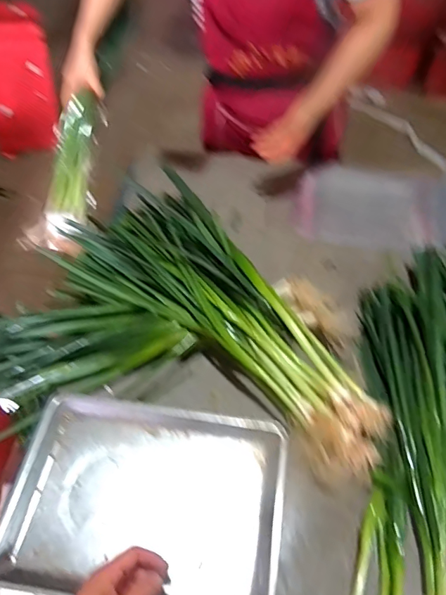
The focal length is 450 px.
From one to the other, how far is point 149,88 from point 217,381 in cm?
238.2

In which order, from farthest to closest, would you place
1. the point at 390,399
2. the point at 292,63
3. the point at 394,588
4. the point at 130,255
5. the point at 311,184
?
the point at 311,184 > the point at 292,63 > the point at 130,255 > the point at 390,399 > the point at 394,588

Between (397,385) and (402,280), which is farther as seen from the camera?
(402,280)

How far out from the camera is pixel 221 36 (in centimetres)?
95.4

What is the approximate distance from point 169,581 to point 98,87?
1050 mm

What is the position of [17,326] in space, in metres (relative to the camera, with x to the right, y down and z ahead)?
(-0.391, 0.056, 0.852)

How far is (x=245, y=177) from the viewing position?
1095mm

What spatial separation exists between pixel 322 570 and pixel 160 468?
0.280 m

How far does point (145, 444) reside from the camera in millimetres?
617

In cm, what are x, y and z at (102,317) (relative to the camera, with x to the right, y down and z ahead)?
(-22.3, 3.7, 82.7)

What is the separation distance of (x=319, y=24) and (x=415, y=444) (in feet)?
2.832

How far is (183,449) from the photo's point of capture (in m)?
0.615

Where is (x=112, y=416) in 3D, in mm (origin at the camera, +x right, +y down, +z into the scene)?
(-161, 172, 644)

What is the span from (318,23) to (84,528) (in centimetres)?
103.4

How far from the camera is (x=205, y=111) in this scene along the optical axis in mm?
1143

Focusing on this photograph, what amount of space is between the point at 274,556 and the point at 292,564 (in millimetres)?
153

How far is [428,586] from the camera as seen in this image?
59.1 centimetres

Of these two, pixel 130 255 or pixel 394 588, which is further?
pixel 130 255

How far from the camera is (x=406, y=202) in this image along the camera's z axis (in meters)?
1.020

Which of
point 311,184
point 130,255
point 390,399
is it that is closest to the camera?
point 390,399

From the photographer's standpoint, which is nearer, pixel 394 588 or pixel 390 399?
pixel 394 588

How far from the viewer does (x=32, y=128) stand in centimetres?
234.6

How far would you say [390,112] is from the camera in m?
2.568
